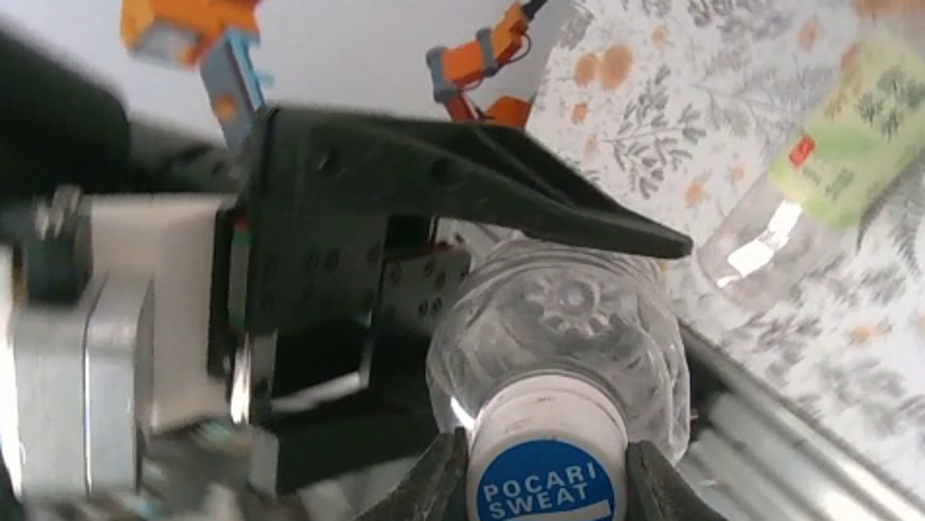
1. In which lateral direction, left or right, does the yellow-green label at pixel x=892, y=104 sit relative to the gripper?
right
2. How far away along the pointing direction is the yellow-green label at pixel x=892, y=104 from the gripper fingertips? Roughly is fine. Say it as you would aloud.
twenty-eight centimetres
